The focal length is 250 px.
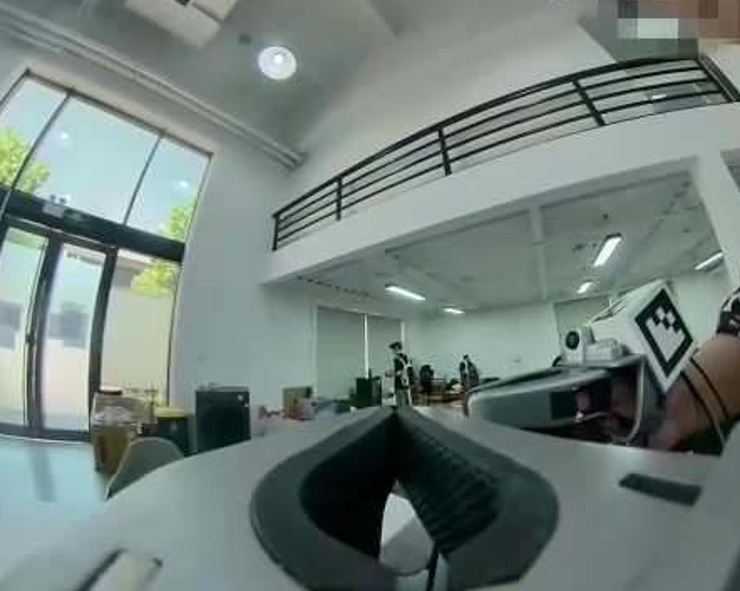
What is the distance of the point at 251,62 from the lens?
2973 mm

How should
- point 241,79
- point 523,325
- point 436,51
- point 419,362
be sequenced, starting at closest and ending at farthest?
point 436,51 < point 241,79 < point 523,325 < point 419,362

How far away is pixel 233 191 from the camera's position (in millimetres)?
3736

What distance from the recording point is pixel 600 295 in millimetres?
4836

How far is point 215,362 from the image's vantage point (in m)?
3.29

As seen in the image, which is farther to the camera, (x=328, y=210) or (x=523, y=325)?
(x=523, y=325)

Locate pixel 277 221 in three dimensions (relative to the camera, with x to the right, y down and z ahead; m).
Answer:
(-1.670, -1.301, 4.290)

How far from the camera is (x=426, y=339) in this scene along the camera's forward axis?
7.35 m

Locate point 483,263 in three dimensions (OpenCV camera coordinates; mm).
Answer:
(1695, -472, 3550)

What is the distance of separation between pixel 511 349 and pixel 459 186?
530.7 cm

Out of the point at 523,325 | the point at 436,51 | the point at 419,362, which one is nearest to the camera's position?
the point at 436,51

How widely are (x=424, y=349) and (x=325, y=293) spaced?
3735 millimetres

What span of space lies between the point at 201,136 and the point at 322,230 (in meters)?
2.71

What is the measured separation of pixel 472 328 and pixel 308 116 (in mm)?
6403

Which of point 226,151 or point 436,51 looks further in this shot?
point 226,151

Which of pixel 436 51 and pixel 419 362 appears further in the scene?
pixel 419 362

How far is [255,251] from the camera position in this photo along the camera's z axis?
3993mm

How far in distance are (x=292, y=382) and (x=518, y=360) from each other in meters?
5.30

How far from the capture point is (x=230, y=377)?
11.220 ft

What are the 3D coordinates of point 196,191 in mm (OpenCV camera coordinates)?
(-2770, -1605, 3427)

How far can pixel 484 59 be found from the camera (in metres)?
2.27

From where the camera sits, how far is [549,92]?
1.77 metres

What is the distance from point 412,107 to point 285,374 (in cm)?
455.2
